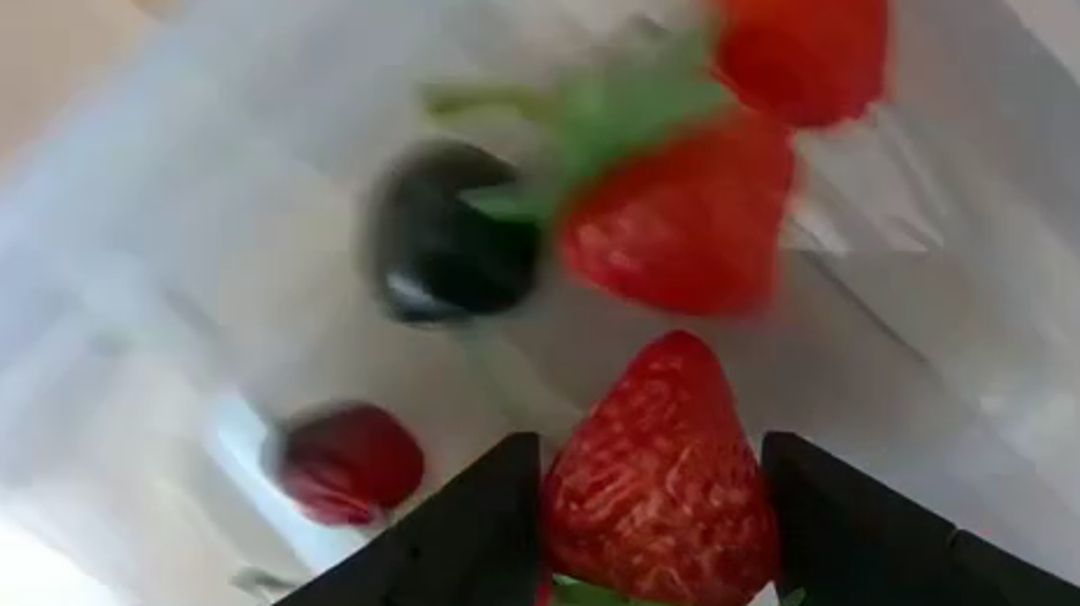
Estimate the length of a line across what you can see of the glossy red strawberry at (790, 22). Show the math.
Actual size ≈ 2.3 cm
Endpoints: (721, 22), (888, 22)
Size in the image = 888 - 721 = 167 px
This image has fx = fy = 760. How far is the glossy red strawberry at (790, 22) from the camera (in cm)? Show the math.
Depth = focal length · actual size / size in the image = 760 · 2.3 / 167 = 10.5 cm
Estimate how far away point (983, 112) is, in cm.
11.3
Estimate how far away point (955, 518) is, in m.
0.130
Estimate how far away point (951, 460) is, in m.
0.127
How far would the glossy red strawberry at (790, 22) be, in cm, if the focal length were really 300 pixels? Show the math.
Depth = focal length · actual size / size in the image = 300 · 2.3 / 167 = 4.1 cm
